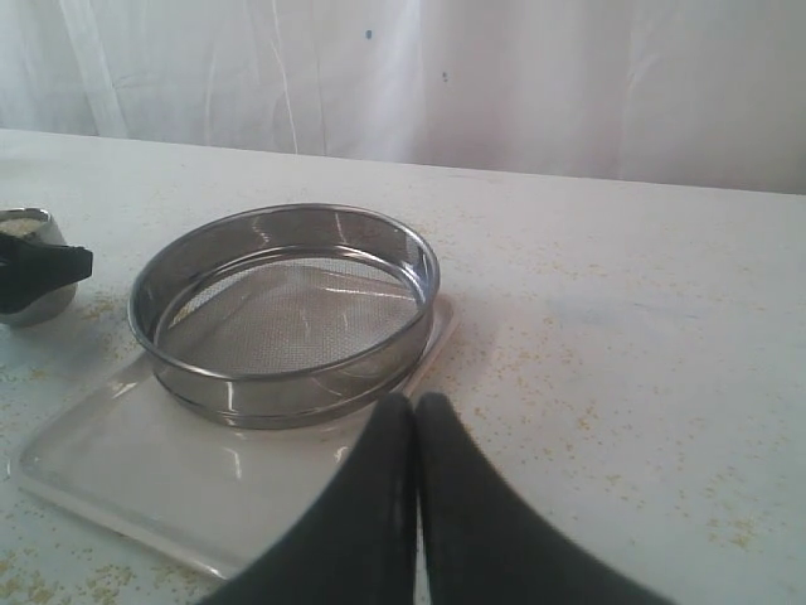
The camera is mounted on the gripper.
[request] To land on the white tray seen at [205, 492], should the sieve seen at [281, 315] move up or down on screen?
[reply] down
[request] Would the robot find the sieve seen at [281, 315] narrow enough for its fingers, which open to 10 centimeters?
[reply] no
